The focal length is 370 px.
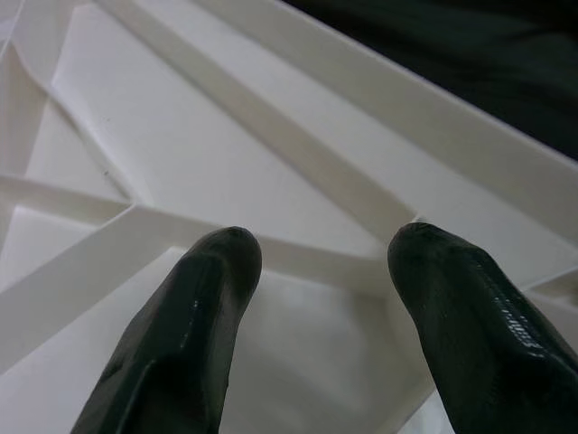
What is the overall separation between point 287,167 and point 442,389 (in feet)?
0.363

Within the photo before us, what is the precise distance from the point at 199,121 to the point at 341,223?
0.090 metres

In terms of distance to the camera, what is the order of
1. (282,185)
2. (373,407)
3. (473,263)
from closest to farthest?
(473,263) → (373,407) → (282,185)

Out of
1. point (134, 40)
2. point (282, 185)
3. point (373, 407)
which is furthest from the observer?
point (134, 40)

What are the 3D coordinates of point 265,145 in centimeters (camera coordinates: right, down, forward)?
(-1.2, -3.4, 17.2)

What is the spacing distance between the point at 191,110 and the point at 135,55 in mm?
60

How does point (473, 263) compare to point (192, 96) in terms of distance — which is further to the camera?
point (192, 96)

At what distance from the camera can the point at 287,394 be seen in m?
0.112

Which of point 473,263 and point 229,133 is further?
point 229,133

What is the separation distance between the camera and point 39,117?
18.8 centimetres

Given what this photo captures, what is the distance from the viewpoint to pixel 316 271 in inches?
5.32

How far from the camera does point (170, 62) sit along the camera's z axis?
0.206 m

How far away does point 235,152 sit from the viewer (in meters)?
0.169

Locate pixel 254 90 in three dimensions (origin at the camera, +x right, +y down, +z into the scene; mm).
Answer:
(-18, -63, 181)

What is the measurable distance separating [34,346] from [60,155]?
89 mm

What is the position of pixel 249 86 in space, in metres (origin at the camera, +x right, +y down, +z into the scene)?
(-0.020, -0.066, 0.183)

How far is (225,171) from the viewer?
16.3 centimetres

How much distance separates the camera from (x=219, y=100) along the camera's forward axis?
0.188 meters

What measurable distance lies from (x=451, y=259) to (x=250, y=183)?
0.333 feet

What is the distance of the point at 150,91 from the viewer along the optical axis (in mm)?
193

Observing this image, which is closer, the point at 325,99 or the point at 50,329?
the point at 50,329

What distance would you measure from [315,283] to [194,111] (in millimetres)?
109

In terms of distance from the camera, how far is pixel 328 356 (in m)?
0.118
